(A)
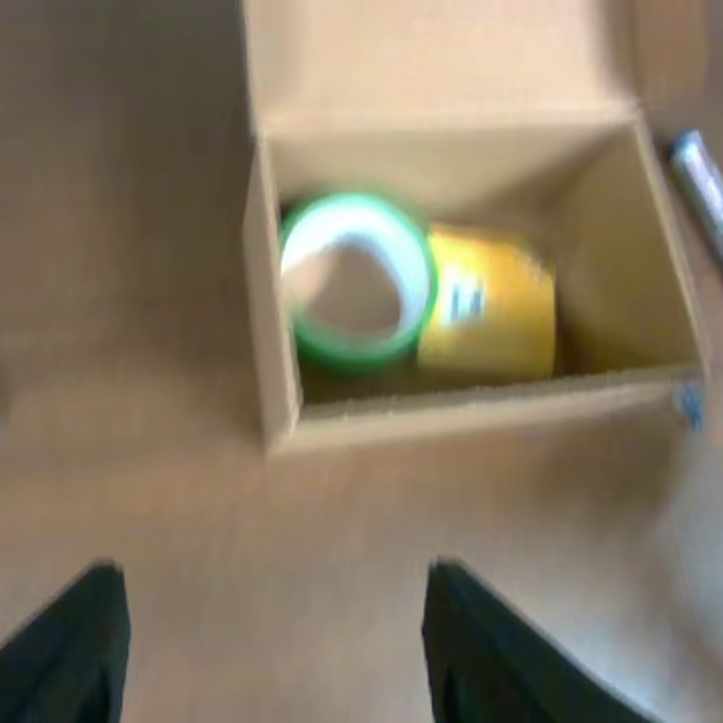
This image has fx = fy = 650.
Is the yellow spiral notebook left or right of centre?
right
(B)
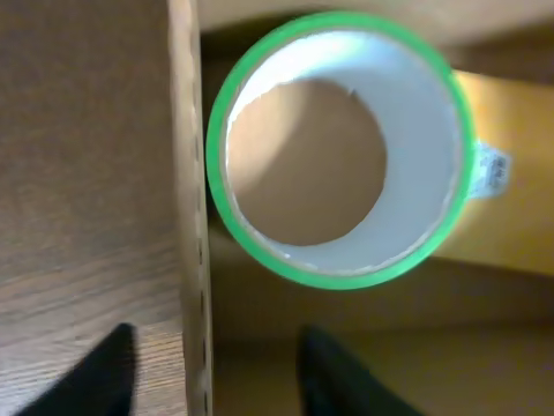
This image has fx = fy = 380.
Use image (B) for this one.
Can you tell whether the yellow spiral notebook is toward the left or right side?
right
